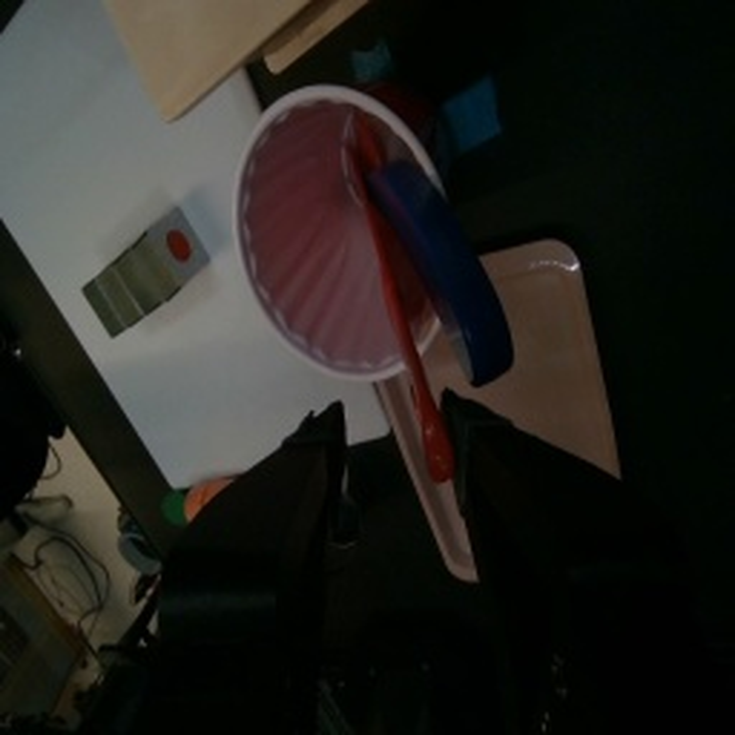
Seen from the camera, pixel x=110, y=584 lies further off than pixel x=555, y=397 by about 2.11 meters.
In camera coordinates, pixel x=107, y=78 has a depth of 0.30 meters.
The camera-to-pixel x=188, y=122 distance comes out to 0.30 meters.
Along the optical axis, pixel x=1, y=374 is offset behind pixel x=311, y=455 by 0.62 meters.
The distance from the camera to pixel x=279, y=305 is 0.22 meters.
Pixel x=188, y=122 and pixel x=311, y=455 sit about 0.26 meters from each other.
